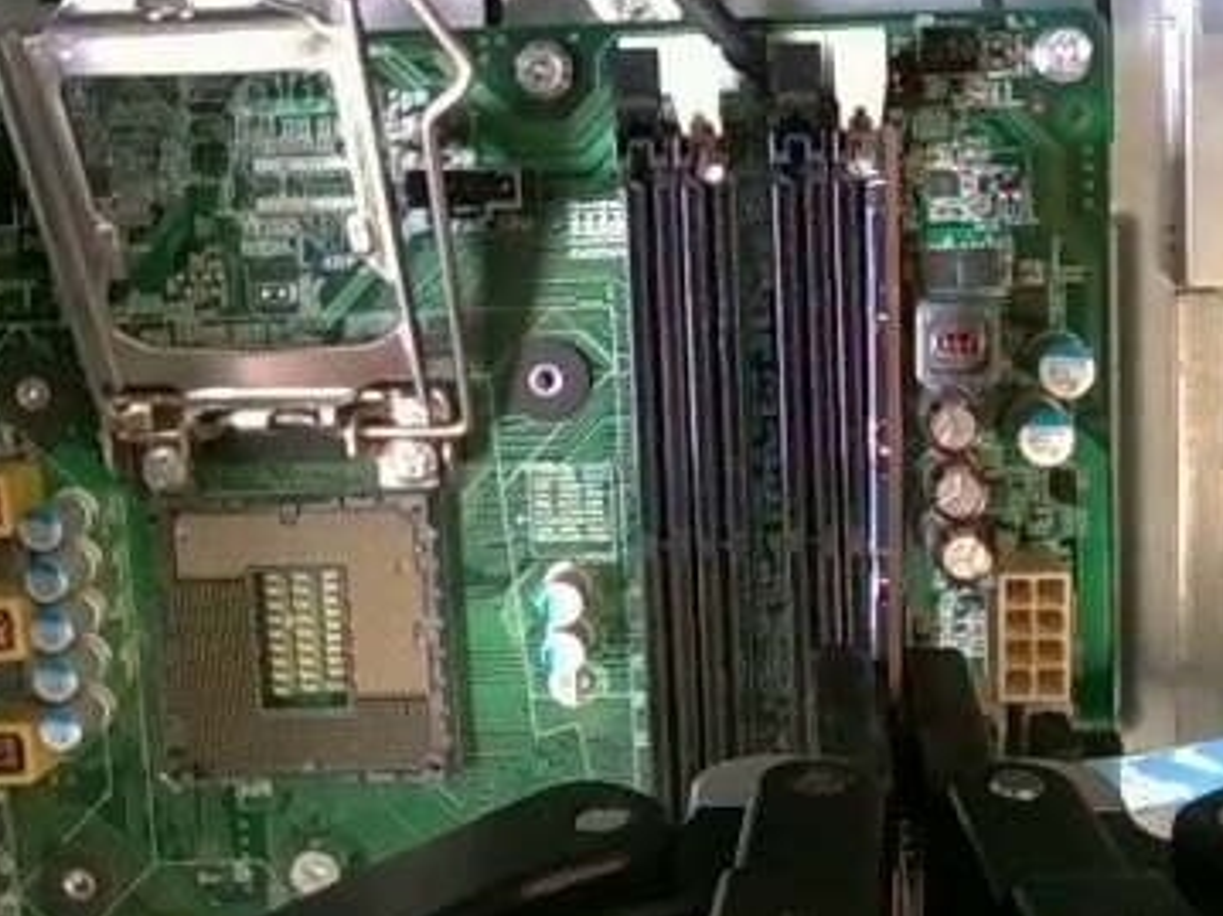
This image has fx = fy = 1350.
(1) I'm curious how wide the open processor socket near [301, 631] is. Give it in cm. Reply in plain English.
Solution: The real width of the open processor socket near [301, 631] is roughly 4.0 centimetres.
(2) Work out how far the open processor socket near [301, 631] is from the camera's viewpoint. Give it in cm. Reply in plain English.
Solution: Looking through the camera, the open processor socket near [301, 631] is about 19.5 centimetres away.
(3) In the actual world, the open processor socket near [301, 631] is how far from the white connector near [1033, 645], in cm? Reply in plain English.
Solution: A straight line from the open processor socket near [301, 631] to the white connector near [1033, 645] would be 10.5 centimetres long.
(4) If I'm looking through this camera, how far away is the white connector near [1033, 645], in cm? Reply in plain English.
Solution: The distance from the camera to the white connector near [1033, 645] is 18.4 centimetres.
